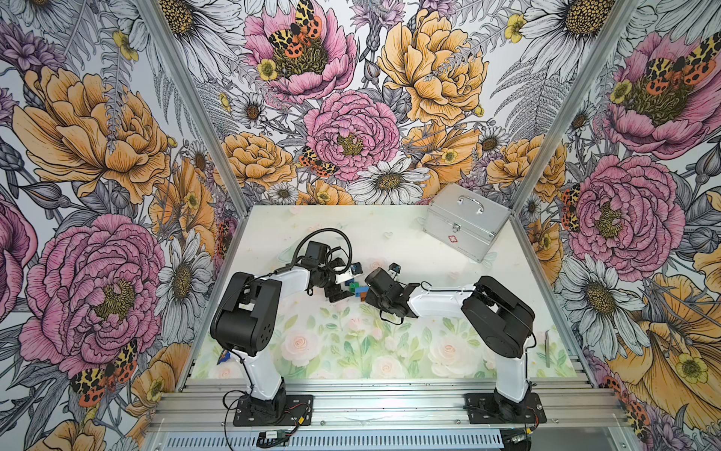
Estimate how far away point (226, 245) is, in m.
1.144
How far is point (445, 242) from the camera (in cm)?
111.2
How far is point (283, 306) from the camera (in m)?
0.951
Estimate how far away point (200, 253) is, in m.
0.961
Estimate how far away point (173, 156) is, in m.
0.830
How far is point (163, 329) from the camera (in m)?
0.785
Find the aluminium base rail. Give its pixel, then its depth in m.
(168, 401), 0.797 m
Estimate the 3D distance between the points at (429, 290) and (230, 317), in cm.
41.0
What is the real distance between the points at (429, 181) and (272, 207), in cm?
69.0
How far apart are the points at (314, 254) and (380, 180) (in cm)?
49.7
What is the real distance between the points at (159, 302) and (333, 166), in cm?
70.8
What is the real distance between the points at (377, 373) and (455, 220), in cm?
56.4
